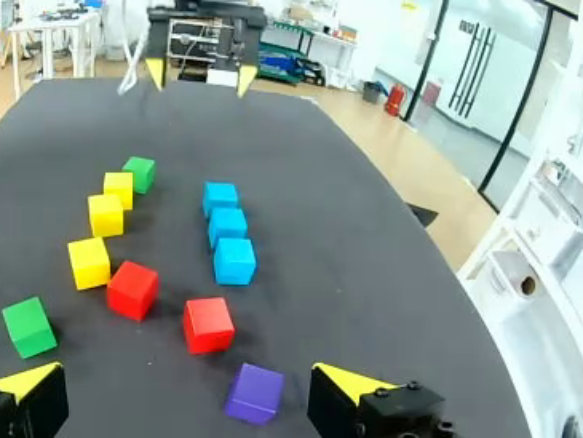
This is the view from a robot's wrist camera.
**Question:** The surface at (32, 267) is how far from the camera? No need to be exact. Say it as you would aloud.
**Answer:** twenty-three centimetres

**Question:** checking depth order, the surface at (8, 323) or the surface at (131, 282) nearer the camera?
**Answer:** the surface at (8, 323)

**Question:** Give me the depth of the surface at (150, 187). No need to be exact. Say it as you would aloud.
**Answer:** thirty-seven centimetres

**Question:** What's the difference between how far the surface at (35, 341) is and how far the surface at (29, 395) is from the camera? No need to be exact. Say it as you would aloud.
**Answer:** eleven centimetres

